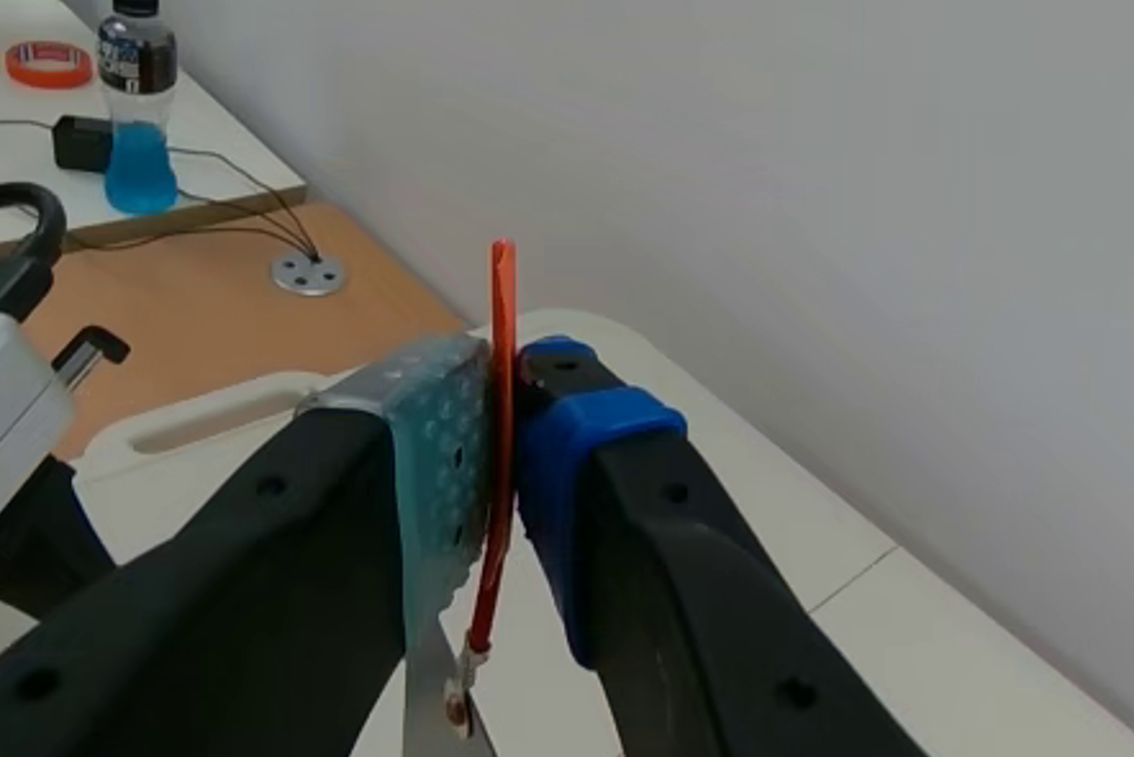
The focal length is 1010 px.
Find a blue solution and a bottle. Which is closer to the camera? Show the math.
Blue solution: pixel (142, 186), depth ≈ 100.9 cm
Bottle: pixel (137, 50), depth ≈ 91.5 cm
Compare the depths: 91.5 < 100.9
Closer: bottle
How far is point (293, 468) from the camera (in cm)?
9.1
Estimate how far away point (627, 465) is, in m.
0.096
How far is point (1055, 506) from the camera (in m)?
0.638
